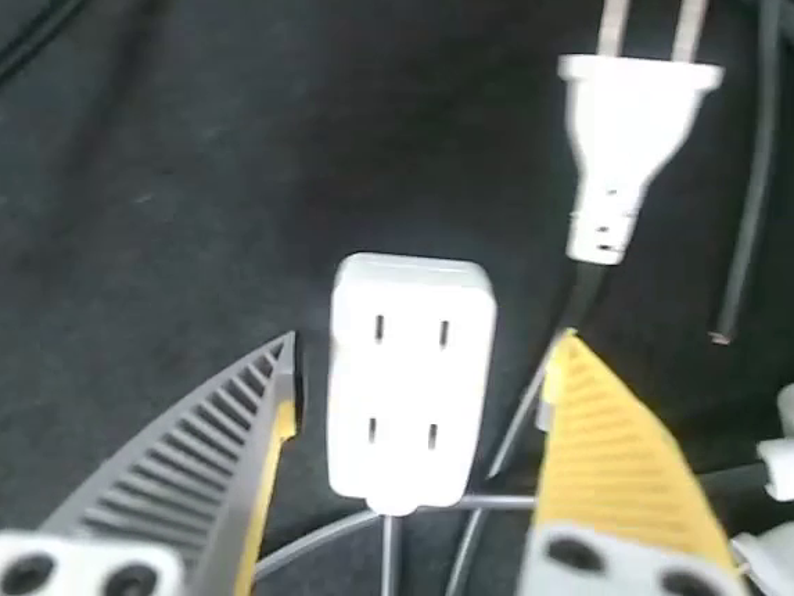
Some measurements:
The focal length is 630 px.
**If things can only be pushed rightward in the camera's view, which of the loose two-prong plug or the white outlet socket should be pushed to widen the gap between them?**
the loose two-prong plug

**To tow the loose two-prong plug toward the nearer side edge of the picture, do you pull it left?**
no

